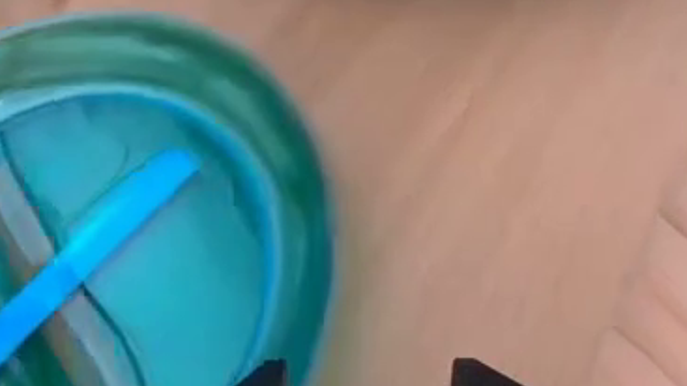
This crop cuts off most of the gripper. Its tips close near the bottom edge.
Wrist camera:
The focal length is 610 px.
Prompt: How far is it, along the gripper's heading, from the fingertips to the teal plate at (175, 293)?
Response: around 5.2 cm

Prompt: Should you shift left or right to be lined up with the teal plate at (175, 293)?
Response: left

